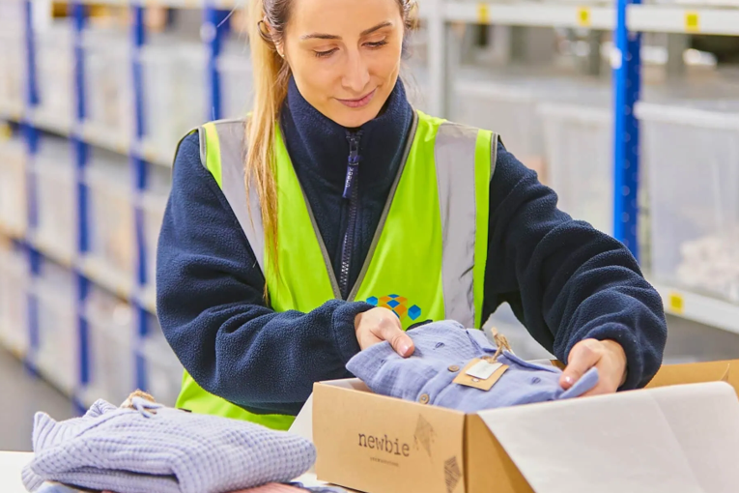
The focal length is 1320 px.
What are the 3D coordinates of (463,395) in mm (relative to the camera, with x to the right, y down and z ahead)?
(101, 162, 1426)

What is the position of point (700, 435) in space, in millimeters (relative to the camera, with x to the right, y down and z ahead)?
(351, 200, 1392)

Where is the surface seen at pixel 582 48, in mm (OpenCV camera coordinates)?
(679, -628, 4194)

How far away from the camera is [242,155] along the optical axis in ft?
6.18

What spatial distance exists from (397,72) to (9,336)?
489cm

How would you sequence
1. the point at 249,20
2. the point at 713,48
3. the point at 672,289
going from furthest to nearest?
1. the point at 713,48
2. the point at 672,289
3. the point at 249,20

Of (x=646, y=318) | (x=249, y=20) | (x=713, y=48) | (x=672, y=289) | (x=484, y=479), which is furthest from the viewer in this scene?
(x=713, y=48)

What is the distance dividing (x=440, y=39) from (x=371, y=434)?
197 centimetres

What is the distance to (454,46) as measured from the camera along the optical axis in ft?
10.7

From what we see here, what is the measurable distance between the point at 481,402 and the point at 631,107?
150 cm

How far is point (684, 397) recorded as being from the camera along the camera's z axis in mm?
1395

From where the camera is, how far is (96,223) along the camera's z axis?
17.7ft

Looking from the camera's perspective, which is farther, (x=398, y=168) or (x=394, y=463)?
(x=398, y=168)

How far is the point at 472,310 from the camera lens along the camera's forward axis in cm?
191

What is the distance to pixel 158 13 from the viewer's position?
5.83m

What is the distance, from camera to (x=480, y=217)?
1.89 metres

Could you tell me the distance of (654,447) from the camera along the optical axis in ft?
4.44

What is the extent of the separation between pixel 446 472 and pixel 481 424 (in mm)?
76

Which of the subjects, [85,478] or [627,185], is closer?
[85,478]

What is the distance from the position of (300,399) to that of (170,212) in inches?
14.6

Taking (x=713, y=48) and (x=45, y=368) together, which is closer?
(x=713, y=48)

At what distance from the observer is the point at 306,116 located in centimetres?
186

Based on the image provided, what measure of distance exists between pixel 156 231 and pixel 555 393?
11.2 feet
